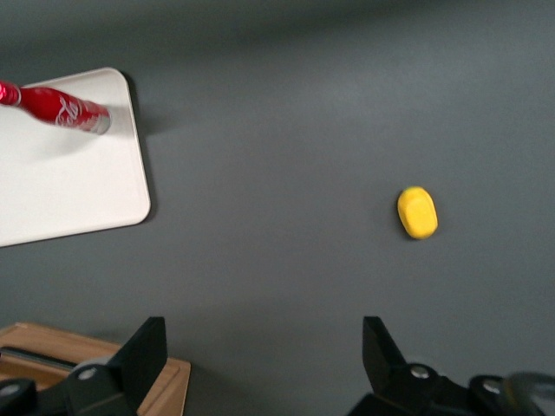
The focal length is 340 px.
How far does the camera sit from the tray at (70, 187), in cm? Close to 58.6 centimetres.
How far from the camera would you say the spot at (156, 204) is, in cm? Approximately 58.1 centimetres.
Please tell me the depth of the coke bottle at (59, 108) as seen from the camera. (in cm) 46.2 centimetres from the camera.
